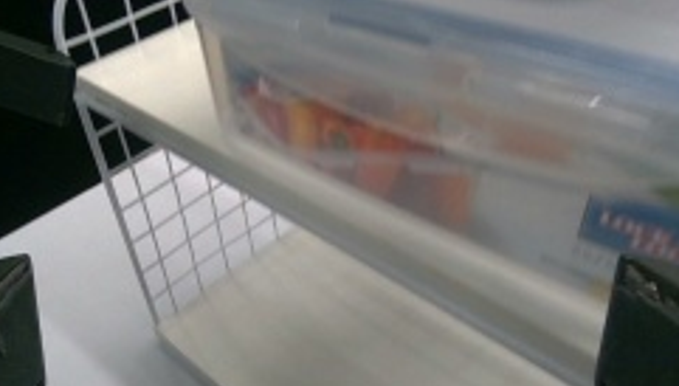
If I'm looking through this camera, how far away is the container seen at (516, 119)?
13.8 cm
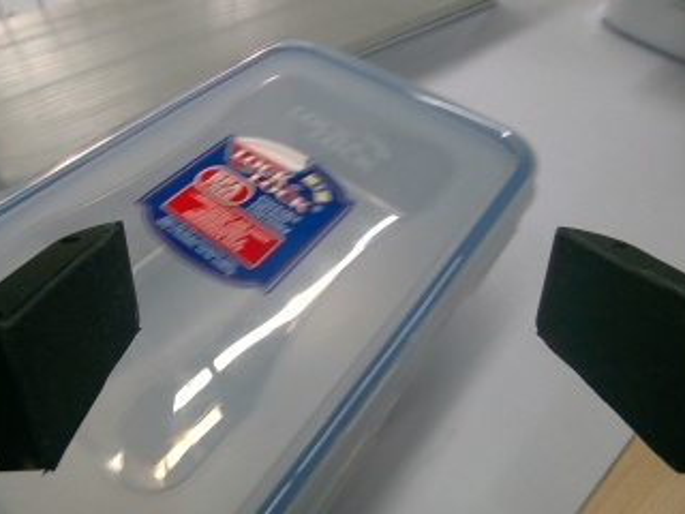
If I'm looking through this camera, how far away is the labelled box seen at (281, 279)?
20.5 cm
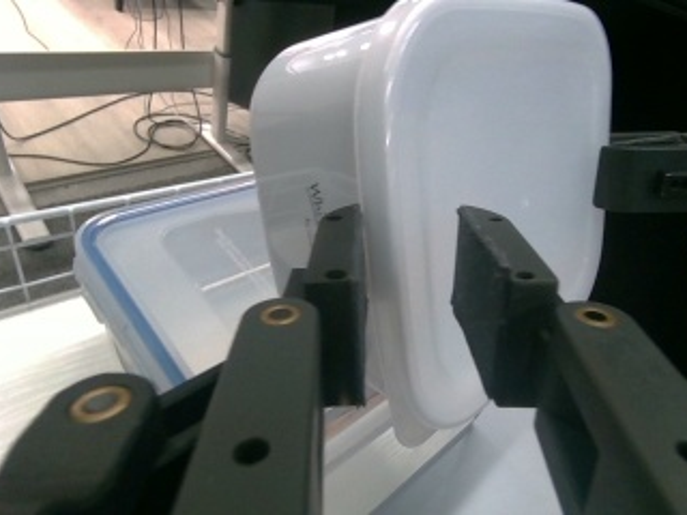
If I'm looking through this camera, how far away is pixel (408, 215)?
11.3 cm
